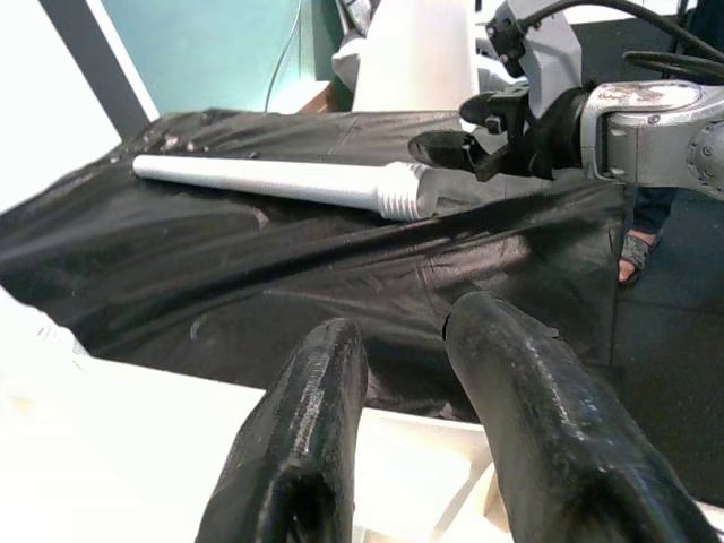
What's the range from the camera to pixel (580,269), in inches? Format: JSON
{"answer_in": 11.5}
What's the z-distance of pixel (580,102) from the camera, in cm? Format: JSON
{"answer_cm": 27.4}
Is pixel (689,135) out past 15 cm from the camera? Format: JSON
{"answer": true}
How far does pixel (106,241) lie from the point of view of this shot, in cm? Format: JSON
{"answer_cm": 40.3}
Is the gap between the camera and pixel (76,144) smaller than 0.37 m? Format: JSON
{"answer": false}
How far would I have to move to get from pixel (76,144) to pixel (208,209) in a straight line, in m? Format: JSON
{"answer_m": 0.349}
